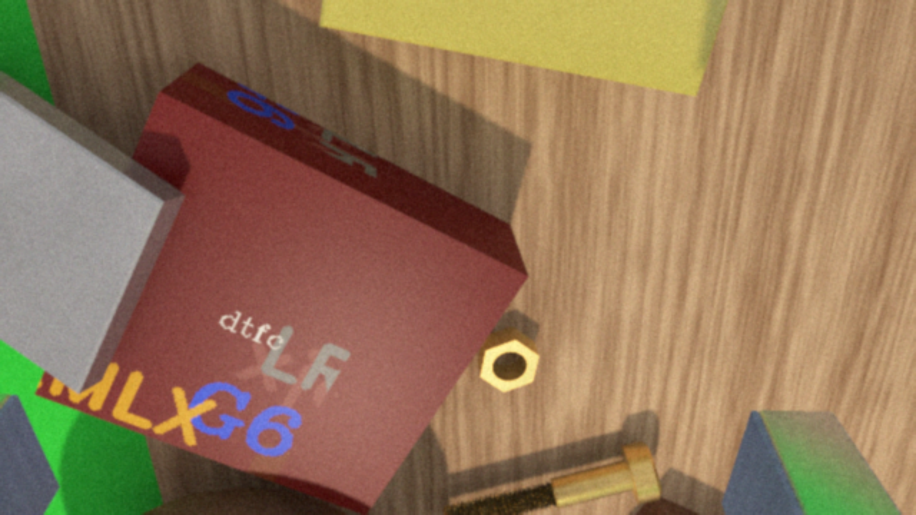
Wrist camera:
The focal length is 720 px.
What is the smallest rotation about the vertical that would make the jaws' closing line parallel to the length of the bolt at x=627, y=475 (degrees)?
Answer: 15
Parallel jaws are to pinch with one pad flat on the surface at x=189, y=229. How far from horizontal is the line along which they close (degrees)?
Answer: 90
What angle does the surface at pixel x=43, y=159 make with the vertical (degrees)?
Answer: 69
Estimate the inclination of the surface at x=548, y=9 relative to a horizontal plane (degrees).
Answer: 0
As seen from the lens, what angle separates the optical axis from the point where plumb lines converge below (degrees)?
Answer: 26
